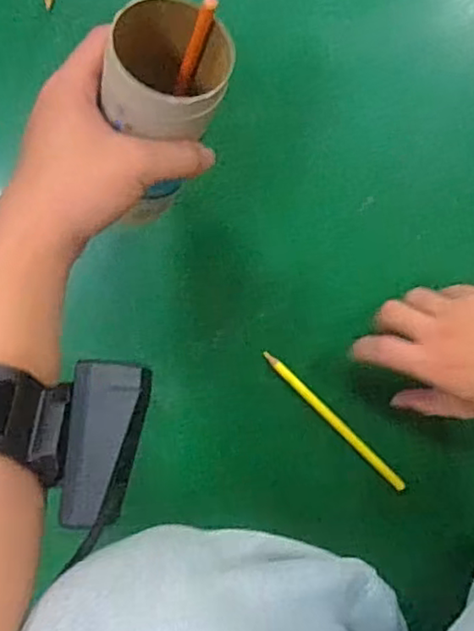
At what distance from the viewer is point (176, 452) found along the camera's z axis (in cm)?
55.8

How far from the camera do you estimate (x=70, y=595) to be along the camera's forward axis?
0.833 feet

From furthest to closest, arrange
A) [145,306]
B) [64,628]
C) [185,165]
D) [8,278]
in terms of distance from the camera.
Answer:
1. [145,306]
2. [185,165]
3. [8,278]
4. [64,628]

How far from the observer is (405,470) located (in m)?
0.570

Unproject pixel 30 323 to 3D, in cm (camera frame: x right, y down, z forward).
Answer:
(-9.6, 0.3, 29.5)

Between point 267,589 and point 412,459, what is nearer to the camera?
point 267,589

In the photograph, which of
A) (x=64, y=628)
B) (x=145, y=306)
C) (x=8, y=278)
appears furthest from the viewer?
(x=145, y=306)

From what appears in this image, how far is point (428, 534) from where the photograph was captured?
563 mm

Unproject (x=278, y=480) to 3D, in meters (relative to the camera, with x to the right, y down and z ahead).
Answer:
(0.036, 0.142, 0.572)

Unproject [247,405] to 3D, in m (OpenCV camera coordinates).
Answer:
(0.009, 0.078, 0.569)

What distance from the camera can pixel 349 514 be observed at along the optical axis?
1.854 ft

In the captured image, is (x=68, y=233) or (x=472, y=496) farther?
(x=472, y=496)

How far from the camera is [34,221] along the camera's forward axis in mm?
298

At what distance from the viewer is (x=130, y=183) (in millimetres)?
318

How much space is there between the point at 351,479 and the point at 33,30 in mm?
467

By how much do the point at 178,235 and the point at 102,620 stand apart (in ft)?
1.191

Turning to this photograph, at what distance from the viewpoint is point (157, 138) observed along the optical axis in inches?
13.02

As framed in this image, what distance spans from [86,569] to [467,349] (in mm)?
301

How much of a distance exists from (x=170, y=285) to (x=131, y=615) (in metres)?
0.346

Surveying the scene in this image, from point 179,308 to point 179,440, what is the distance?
113 millimetres

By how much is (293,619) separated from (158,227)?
364mm

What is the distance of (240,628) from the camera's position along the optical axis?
0.236 metres

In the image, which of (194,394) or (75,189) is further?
(194,394)
